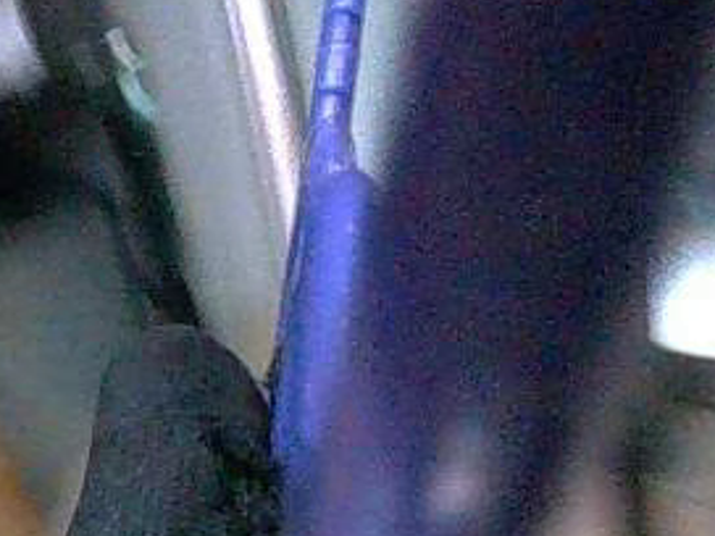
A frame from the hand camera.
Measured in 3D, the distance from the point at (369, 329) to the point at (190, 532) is 0.017 meters.
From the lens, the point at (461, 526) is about 0.065 meters away.
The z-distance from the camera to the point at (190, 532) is 0.067 meters.
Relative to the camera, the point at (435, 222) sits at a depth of 0.061 meters.
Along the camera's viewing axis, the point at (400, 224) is 0.062 meters out.
